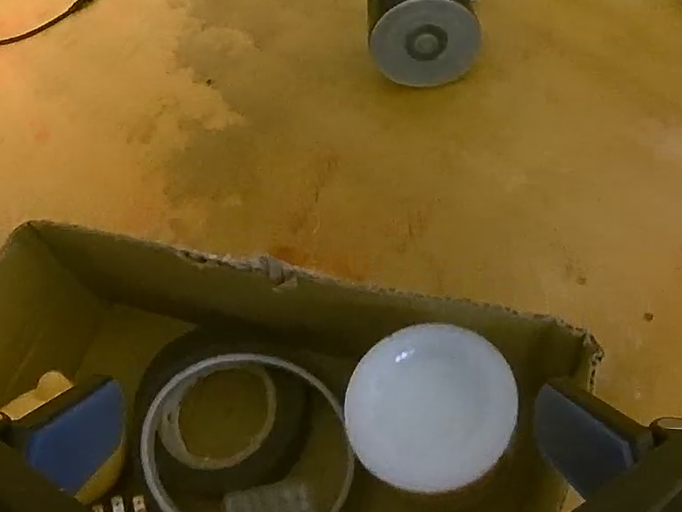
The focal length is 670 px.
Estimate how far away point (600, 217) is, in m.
0.292
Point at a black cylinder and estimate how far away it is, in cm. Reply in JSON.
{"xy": [423, 23], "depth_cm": 32.2}
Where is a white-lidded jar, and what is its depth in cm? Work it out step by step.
Location: (432, 407)
Opposite edges: (344, 409), (519, 409)
Size in pixels = 519 - 344 = 175 px
True size ≈ 5.4 cm
Distance from the camera = focal length * true size / size in pixels = 670 * 5.4 / 175 = 20.7 cm
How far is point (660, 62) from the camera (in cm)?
33.3
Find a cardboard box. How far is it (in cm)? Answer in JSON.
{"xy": [127, 268], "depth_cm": 26.9}
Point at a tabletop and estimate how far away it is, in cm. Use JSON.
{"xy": [564, 175], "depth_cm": 30.8}
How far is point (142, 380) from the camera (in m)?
0.274
